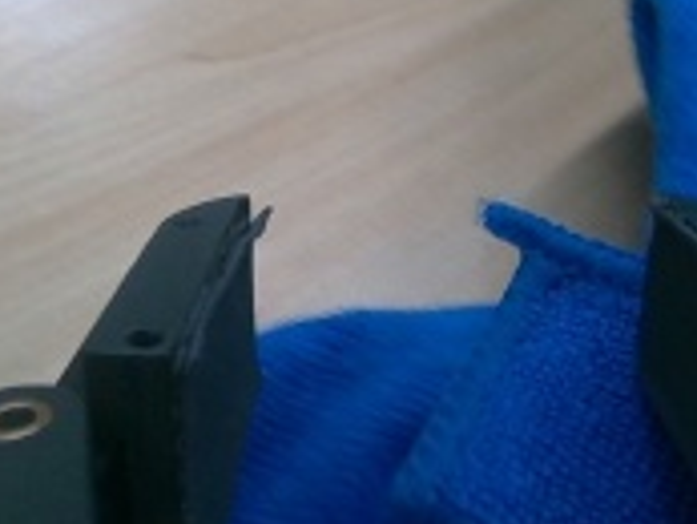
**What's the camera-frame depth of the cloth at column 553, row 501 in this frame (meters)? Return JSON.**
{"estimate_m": 0.101}

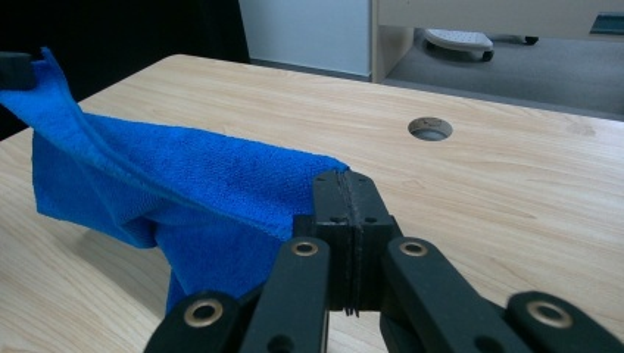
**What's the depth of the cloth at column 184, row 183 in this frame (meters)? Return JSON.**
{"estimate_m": 0.143}

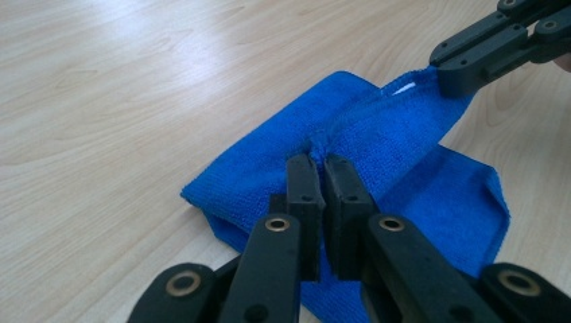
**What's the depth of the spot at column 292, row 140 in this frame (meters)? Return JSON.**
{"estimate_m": 0.189}

